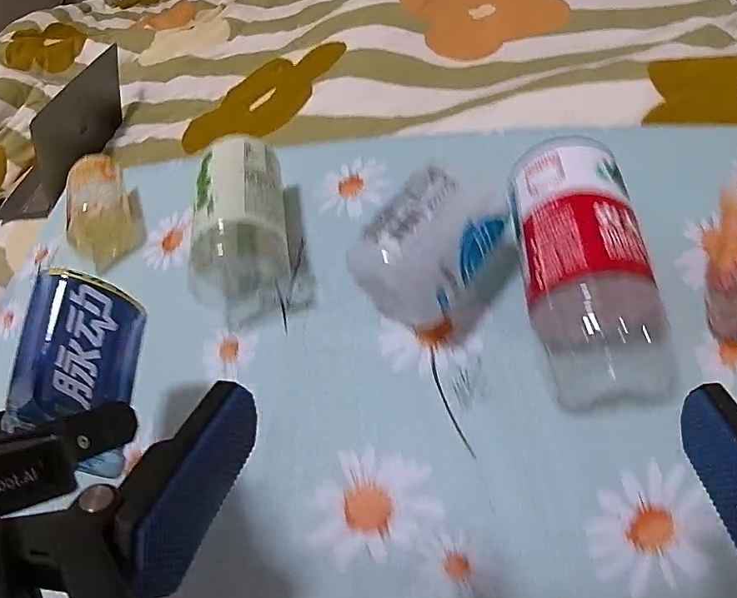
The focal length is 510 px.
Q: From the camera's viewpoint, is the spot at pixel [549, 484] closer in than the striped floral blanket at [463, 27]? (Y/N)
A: Y
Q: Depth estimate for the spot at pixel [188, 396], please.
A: 12.1 inches.
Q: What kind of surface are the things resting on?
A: They are on a light blue surface printed with white and orange daisies.
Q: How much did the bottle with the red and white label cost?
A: I can't tell its price from the photo.
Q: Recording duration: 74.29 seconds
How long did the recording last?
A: The recording lasted 74.29 seconds.
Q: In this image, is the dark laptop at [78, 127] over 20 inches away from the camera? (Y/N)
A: Y
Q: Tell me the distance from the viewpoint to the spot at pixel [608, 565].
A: I'd estimate 7.5 inches.
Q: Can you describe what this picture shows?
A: Several plastic bottles with different labels lie on a flowery surface in front of a gripper, with a patterned blanket and a dark object like a laptop behind them.
